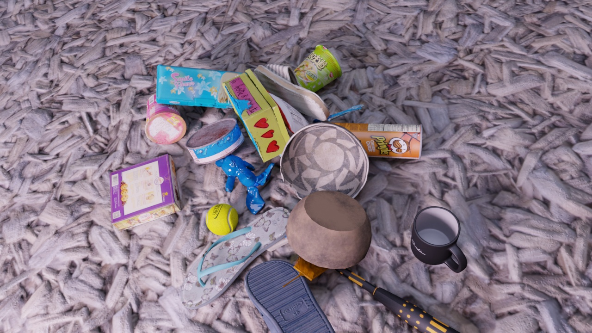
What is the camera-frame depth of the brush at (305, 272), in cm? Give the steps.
Edge pixels: (299, 257), (283, 287)
Physical size across the view ≈ 6.2 cm
Apparent size = √((299 - 283)² + (287 - 257)²) = 34 px
Focal length ≈ 420 px
Distance = focal length · physical size / apparent size = 420 · 6.2 / 34 = 76.6 cm
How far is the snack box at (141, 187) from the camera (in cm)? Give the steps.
Edge pixels: (110, 204), (178, 182)
Physical size across the view ≈ 16.1 cm
Apparent size = √((178 - 110)² + (204 - 182)²) = 71 px
Distance = focal length · physical size / apparent size = 420 · 16.1 / 71 = 95.2 cm
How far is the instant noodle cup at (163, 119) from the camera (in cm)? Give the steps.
Edge pixels: (155, 94), (155, 142)
Physical size across the view ≈ 12.0 cm
Apparent size = 142 - 94 = 48 px
Distance = focal length · physical size / apparent size = 420 · 12.0 / 48 = 105.0 cm
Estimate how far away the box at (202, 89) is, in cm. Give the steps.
Edge pixels: (157, 65), (240, 73)
Physical size across the view ≈ 21.1 cm
Apparent size = √((240 - 157)² + (73 - 65)²) = 83 px
Distance = focal length · physical size / apparent size = 420 · 21.1 / 83 = 106.8 cm
